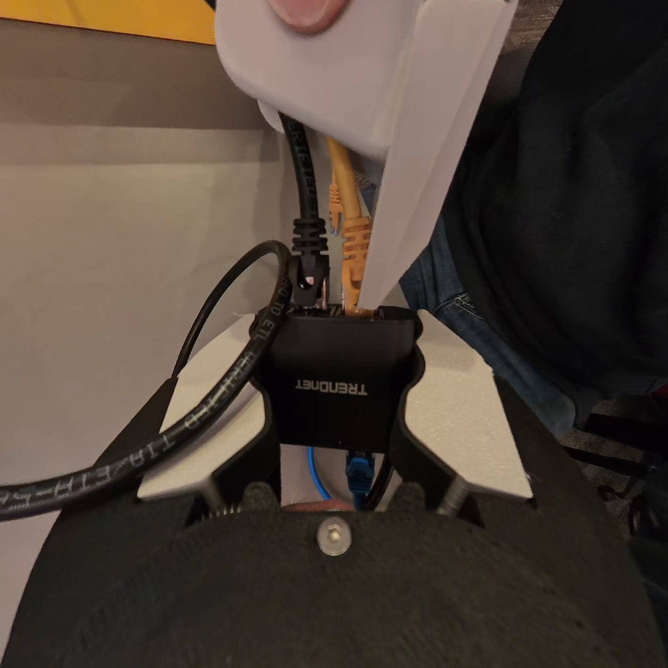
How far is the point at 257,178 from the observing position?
30.0 cm

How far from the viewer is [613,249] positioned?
0.849 ft

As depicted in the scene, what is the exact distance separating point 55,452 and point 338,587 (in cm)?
28.9

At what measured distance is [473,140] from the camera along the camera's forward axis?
326mm

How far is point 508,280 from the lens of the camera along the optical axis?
34.1 centimetres

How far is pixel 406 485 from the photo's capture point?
0.194ft

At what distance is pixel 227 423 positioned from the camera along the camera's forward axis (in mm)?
74

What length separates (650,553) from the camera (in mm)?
258

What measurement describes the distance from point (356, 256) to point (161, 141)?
0.29 meters

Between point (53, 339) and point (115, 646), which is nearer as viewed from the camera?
point (115, 646)

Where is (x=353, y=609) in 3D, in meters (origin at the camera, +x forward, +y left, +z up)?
(0.041, -0.003, -0.040)

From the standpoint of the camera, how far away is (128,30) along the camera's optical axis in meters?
0.27

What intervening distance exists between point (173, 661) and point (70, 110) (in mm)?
380

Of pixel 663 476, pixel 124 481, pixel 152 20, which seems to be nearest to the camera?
pixel 124 481

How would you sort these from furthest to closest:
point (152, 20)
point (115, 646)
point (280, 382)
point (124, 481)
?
point (152, 20) → point (280, 382) → point (124, 481) → point (115, 646)

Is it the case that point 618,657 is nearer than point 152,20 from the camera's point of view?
Yes

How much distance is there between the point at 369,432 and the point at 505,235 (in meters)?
0.33

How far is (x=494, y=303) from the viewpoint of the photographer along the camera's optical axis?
14.25 inches

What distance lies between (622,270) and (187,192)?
1.347ft

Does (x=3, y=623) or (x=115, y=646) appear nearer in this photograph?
(x=115, y=646)

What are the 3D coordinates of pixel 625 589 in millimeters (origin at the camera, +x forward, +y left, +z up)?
(45, -47, -41)

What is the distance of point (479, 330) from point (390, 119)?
1.207 ft

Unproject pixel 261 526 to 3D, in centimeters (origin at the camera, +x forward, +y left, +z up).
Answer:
(5.0, 1.3, -3.4)
